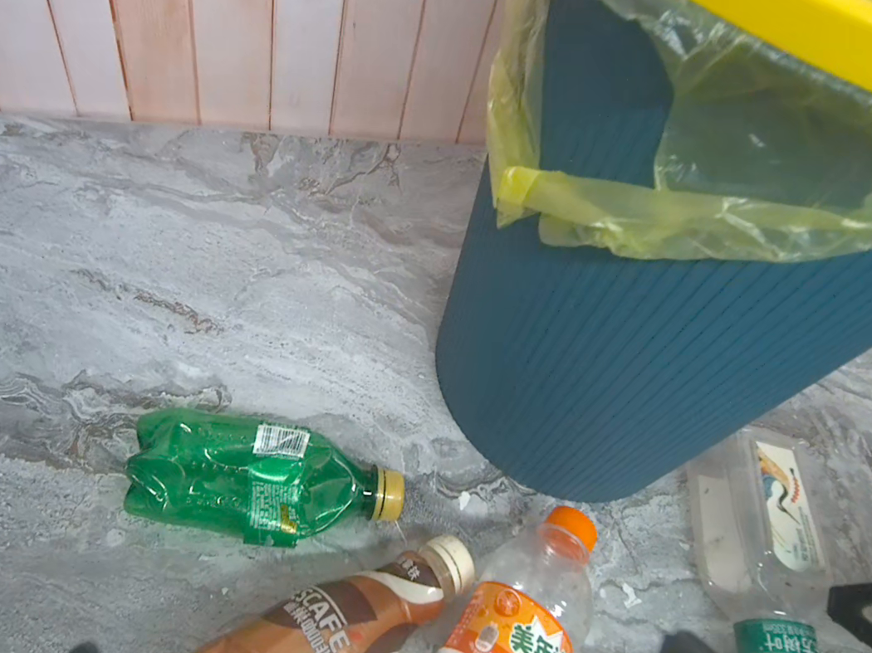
**Give an estimate of the overall length of the green bottle at column 251, row 478. In centimetres, please.**
15.3

**Let me check the distance from the bin at column 616, row 347 to the green bottle at column 251, row 478. In centimetres, please.**
20.6

**Of the green bottle at column 251, row 478 and the bin at column 616, row 347, which is a longer way from the camera?**
green bottle

